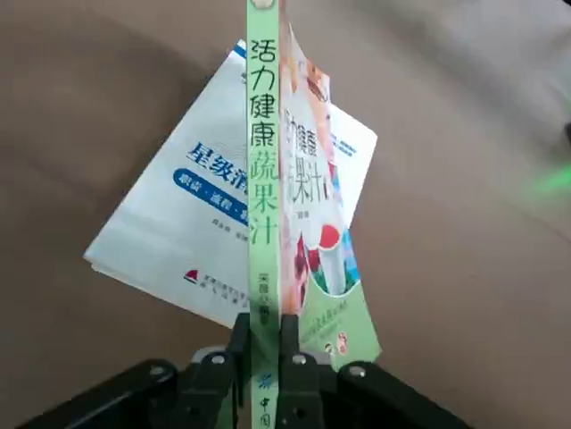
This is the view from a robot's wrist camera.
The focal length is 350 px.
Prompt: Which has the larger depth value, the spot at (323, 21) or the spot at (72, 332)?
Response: The spot at (323, 21)

